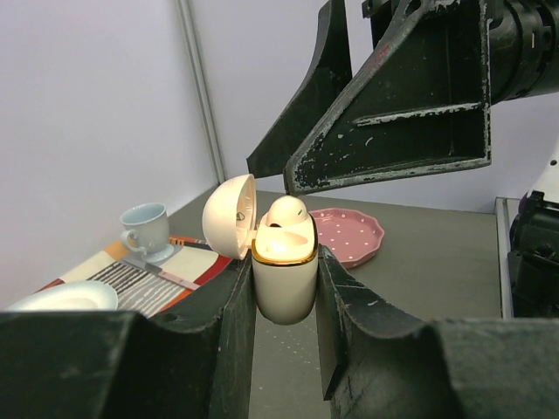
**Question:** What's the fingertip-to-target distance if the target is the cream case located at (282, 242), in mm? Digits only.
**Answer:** 34

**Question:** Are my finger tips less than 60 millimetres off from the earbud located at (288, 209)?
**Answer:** Yes

